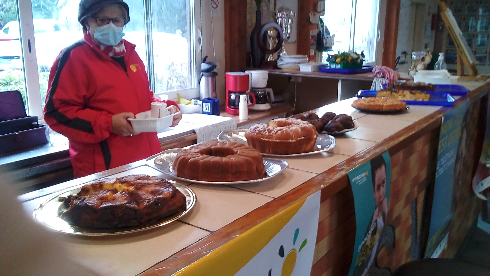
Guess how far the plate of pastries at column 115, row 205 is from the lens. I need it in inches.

Roughly 46.6 inches.

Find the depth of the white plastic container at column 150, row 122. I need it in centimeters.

Roughly 186.4 centimeters.

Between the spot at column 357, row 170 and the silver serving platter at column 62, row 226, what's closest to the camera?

The silver serving platter at column 62, row 226.

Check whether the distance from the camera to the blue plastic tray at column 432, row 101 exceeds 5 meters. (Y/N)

N.

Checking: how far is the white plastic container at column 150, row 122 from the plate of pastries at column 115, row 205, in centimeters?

Roughly 70.8 centimeters.

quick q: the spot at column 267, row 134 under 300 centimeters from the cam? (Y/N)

Y.

